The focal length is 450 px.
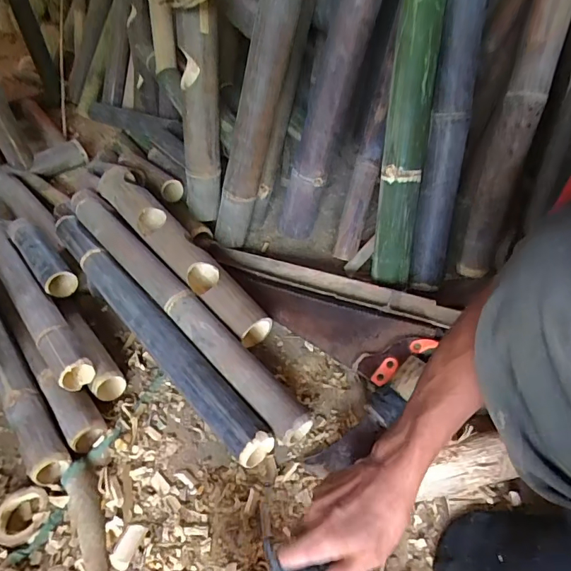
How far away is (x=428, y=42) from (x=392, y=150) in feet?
0.57

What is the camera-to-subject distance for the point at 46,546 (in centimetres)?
60.0

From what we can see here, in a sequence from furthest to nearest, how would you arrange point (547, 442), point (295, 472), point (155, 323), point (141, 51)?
point (141, 51) > point (155, 323) > point (295, 472) > point (547, 442)

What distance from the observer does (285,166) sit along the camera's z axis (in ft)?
3.71

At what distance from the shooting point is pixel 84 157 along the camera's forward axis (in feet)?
4.59

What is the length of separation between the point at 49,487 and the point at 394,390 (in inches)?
20.44

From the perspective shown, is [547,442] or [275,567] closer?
[547,442]

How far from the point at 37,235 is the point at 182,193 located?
0.32 metres

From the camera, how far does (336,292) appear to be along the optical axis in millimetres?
832

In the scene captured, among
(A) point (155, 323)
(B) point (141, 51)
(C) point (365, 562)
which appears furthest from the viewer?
(B) point (141, 51)

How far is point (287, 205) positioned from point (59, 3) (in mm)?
2096

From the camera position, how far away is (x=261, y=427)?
0.65m

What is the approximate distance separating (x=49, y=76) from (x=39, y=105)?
5.83 inches

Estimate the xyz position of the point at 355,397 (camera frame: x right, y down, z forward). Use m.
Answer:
(0.113, 0.182, 0.730)

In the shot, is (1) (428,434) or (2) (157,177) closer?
(1) (428,434)

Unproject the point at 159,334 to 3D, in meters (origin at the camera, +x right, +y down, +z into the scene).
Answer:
(-0.210, 0.082, 0.750)

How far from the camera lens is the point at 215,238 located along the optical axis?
3.314ft

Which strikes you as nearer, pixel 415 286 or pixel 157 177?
pixel 415 286

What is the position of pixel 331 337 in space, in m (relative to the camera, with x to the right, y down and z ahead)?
(0.083, 0.093, 0.804)

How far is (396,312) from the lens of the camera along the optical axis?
762 mm

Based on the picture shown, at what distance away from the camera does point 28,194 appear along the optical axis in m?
1.16

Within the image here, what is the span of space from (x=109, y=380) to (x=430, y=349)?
526mm

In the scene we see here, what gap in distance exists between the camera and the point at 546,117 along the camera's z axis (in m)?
0.73
